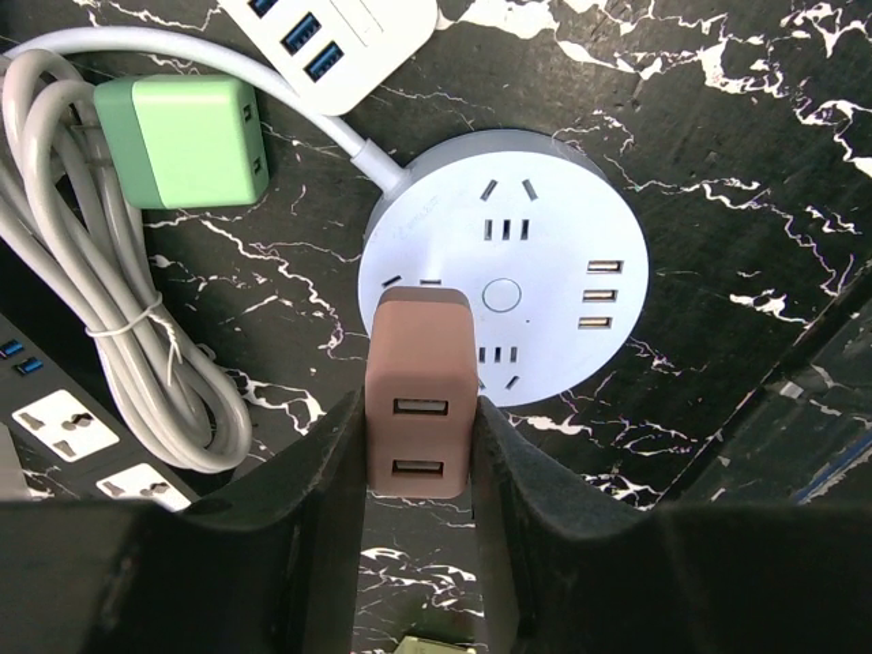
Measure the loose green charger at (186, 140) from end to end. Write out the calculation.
Real size ≈ 4.9 cm
Edges: (107, 145), (262, 137)
Apparent size = √((262 − 107)² + (145 − 137)²) = 155 px
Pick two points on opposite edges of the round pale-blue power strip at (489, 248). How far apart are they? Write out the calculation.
Real size ≈ 10.5 cm
Edges: (393, 192), (629, 332)
Apparent size = √((629 − 393)² + (332 − 192)²) = 274 px
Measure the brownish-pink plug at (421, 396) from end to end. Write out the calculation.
Real size ≈ 5.4 cm
Edges: (421, 289), (421, 497)
Apparent size = 497 − 289 = 208 px
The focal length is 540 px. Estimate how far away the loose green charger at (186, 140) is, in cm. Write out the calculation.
Depth = focal length × real size ÷ apparent size = 540 × 4.9 ÷ 155 = 17.1 cm
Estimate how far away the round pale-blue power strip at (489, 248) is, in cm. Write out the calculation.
Depth = focal length × real size ÷ apparent size = 540 × 10.5 ÷ 274 = 20.7 cm
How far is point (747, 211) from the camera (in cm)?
21.1
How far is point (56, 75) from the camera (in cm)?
16.8
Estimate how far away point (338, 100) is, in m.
0.16
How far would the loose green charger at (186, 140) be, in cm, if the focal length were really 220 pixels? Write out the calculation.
Depth = focal length × real size ÷ apparent size = 220 × 4.9 ÷ 155 = 7.0 cm
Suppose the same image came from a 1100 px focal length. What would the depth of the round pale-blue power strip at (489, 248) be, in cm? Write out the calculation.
Depth = focal length × real size ÷ apparent size = 1100 × 10.5 ÷ 274 = 42.2 cm
